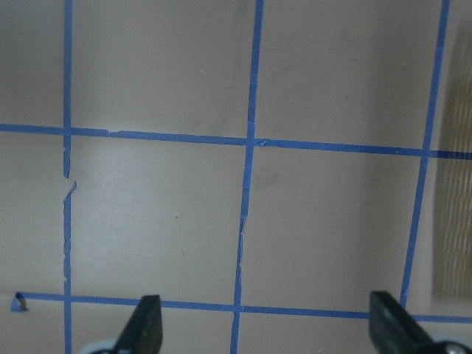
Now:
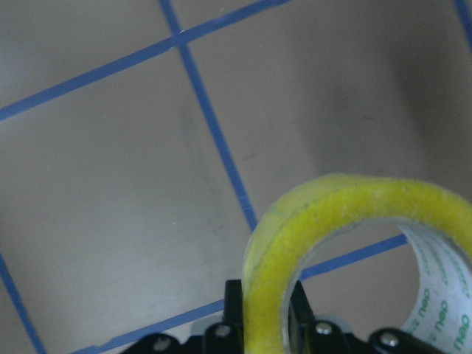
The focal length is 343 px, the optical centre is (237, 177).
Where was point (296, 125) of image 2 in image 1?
[308, 43]
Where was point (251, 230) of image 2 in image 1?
[249, 99]
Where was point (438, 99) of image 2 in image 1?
[401, 69]
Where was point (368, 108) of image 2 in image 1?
[357, 54]
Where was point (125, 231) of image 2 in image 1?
[166, 63]
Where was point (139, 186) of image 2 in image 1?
[188, 36]
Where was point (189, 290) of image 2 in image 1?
[191, 122]
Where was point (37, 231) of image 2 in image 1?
[105, 34]
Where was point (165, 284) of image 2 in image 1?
[176, 110]
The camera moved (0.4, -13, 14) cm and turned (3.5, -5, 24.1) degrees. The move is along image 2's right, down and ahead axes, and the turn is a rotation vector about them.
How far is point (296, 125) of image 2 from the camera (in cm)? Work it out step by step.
Same point in image 1: (308, 43)
Lens distortion: small
Corrected for the turn = (308, 43) rotated by (-3.5, 5, -24.1) degrees = (280, 41)
Parallax in y = 41 - 125 = -84 px
Pixels from centre = 41 - 177 = -136 px
Depth = (focal length * move down - pixels from centre * move ahead) / parallax = (343 * (-13) - (-136) * 14) / (-84) = (-4459 - (-1904)) / (-84) = -2555 / (-84) = 30.4 cm
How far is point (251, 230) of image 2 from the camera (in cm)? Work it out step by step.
Same point in image 1: (249, 99)
Lens distortion: small
Corrected for the turn = (249, 99) rotated by (-3.5, 5, -24.1) degrees = (250, 116)
Parallax in y = 116 - 230 = -114 px
Pixels from centre = 116 - 177 = -61 px
Depth = (focal length * move down - pixels from centre * move ahead) / parallax = (343 * (-13) - (-61) * 14) / (-114) = (-4459 - (-854)) / (-114) = -3605 / (-114) = 31.6 cm
